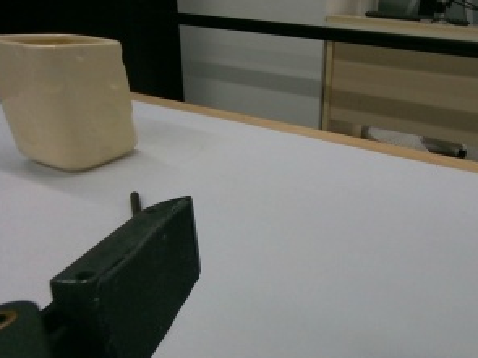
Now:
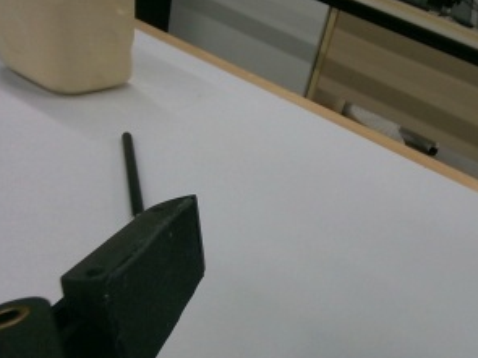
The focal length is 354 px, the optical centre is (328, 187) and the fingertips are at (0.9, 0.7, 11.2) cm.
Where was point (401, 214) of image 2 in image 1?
[417, 215]
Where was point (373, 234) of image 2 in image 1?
[388, 240]
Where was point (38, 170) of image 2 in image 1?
[54, 242]
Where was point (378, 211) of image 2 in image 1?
[392, 217]
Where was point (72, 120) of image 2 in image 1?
[85, 192]
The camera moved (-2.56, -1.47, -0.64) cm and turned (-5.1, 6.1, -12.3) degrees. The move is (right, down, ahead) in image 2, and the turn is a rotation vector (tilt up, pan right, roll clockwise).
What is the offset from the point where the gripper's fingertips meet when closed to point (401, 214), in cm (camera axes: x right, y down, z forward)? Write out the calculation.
In image 1: (417, 215)
Lens distortion: small
Without the rotation = (417, 215) rotated by (5.1, -6.1, 12.3) degrees = (373, 197)
Parallax in x = 373 - 401 = -28 px
Pixels from centre = 373 - 328 = 45 px
Depth = (focal length * move right - pixels from centre * move ahead) / parallax = (354 * (-2.56) - 45 * (-0.64)) / (-28) = (-906.24 - (-28.8)) / (-28) = -877.44 / (-28) = 31.3 cm
Right of the camera = (x - centre x) * depth / focal length = (401 - 328) * 31.3 / 354 = 6.5 cm
Down from the camera = (y - centre y) * depth / focal length = (214 - 187) * 31.3 / 354 = 2.4 cm
From the fingertips = (right, down, depth) - fingertips = (6.5, 2.4, 31.3) - (0.9, 0.7, 11.2) = (5.6, 1.7, 20.1) cm
Between the fingers? no
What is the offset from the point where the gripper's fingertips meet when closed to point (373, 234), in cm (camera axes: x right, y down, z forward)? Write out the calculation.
In image 1: (388, 240)
Lens distortion: small
Without the rotation = (388, 240) rotated by (5.1, -6.1, 12.3) degrees = (341, 215)
Parallax in x = 341 - 373 = -32 px
Pixels from centre = 341 - 328 = 13 px
Depth = (focal length * move right - pixels from centre * move ahead) / parallax = (354 * (-2.56) - 13 * (-0.64)) / (-32) = (-906.24 - (-8.32)) / (-32) = -897.92 / (-32) = 28.1 cm
Right of the camera = (x - centre x) * depth / focal length = (373 - 328) * 28.1 / 354 = 3.6 cm
Down from the camera = (y - centre y) * depth / focal length = (234 - 187) * 28.1 / 354 = 3.7 cm
From the fingertips = (right, down, depth) - fingertips = (3.6, 3.7, 28.1) - (0.9, 0.7, 11.2) = (2.7, 3.0, 16.9) cm
Between the fingers? no
